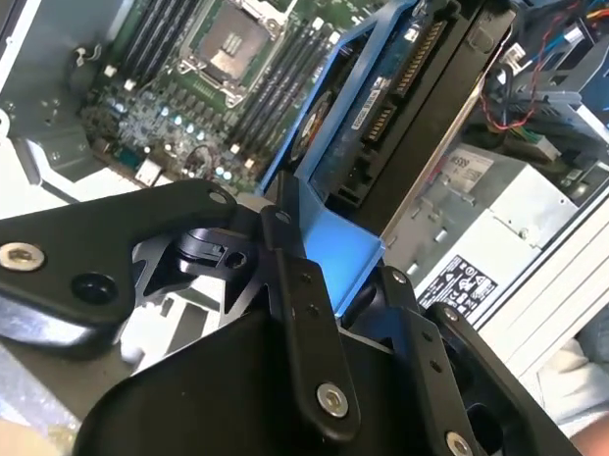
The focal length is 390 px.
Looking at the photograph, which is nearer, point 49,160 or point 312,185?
point 312,185

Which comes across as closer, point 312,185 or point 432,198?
point 312,185

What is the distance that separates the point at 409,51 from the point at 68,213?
11.2 cm

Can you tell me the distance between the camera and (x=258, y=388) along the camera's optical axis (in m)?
0.069

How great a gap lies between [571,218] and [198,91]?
0.358 m

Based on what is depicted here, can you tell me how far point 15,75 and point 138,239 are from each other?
253mm

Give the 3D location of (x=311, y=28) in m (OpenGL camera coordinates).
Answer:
(0.007, 0.194, -0.374)

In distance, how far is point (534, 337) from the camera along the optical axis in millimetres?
558

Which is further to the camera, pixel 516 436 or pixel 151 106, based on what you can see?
pixel 151 106

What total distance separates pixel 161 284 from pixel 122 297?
3.1 centimetres

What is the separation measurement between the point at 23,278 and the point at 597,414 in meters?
1.069

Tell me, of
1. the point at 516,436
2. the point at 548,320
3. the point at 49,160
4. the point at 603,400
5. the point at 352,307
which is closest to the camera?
the point at 516,436

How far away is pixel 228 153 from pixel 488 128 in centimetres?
26.2

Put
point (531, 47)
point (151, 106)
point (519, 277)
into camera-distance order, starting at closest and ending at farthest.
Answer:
point (519, 277), point (531, 47), point (151, 106)

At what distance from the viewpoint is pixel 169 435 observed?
0.055 meters

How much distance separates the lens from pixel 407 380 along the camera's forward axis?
81 millimetres

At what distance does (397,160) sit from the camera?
12.8cm

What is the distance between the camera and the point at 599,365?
2.855 ft

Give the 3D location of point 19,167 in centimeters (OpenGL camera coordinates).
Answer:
(-19.6, 4.2, -26.4)

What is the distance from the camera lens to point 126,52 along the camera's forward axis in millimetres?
374

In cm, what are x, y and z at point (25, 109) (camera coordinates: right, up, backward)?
(-21.1, 9.0, -29.2)

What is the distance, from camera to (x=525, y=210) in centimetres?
30.1

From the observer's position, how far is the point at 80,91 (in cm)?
36.6
